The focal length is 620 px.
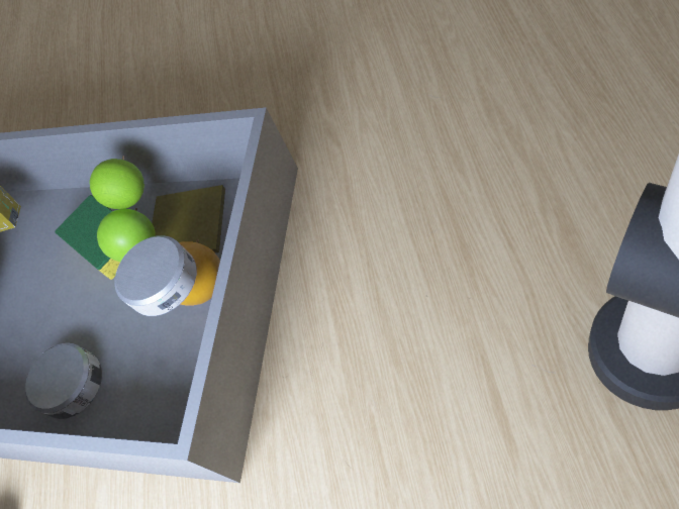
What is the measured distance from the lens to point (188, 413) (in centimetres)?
56.0

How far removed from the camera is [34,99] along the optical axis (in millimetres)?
1049

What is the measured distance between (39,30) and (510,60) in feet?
2.846

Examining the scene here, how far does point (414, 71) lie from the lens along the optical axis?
85.2 cm

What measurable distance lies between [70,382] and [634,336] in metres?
0.592

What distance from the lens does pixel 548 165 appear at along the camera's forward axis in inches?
28.63

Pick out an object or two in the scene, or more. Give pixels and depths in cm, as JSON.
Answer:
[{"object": "can", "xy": [63, 381], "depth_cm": 71.1}]

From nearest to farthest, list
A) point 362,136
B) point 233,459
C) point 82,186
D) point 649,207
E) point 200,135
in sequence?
point 649,207 < point 233,459 < point 200,135 < point 362,136 < point 82,186

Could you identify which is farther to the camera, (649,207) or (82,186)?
(82,186)

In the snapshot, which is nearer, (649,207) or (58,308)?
(649,207)

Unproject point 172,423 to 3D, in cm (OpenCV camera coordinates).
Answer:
(-18.7, 18.9, 68.8)

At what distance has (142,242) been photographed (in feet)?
2.222

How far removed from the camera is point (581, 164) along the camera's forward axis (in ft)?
2.351

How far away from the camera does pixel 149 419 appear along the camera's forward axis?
698mm

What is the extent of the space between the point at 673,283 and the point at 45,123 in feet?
3.123

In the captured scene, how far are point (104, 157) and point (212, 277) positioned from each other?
26.2 centimetres

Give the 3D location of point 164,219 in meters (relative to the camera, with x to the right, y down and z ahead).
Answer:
(-0.235, -0.047, 0.823)

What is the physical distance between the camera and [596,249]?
662 mm
